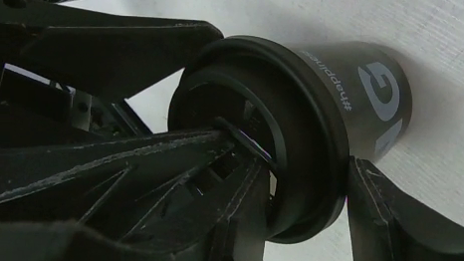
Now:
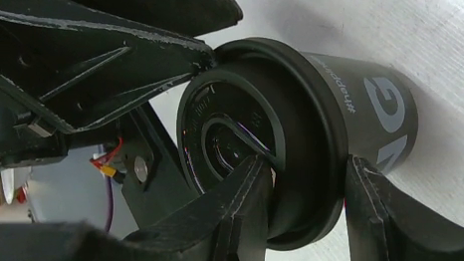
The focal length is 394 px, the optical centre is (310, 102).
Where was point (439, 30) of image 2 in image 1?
[421, 32]
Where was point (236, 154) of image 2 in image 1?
moved
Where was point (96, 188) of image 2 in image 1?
hidden
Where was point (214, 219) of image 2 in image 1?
on the gripper
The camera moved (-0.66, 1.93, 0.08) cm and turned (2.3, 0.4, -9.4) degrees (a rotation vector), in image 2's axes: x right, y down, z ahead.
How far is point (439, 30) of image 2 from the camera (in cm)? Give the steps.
Same point in image 1: (421, 32)
Lens distortion: small
With the camera's turn undone = (421, 32) rotated by (-2.3, -0.4, 9.4) degrees = (426, 67)
Shift in y = 67 - 30 = 37 px
Pixels from centre = 67 - 102 = -35 px
Depth = (focal length × move down - pixels from centre × move ahead) / shift = (394 × 1.93 - (-35) × 0.08) / 37 = (760.42 - (-2.8)) / 37 = 763.22 / 37 = 20.6 cm
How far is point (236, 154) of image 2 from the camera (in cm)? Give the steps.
Same point in image 1: it moved, so can't triangulate
Estimated depth ≈ 15.6 cm
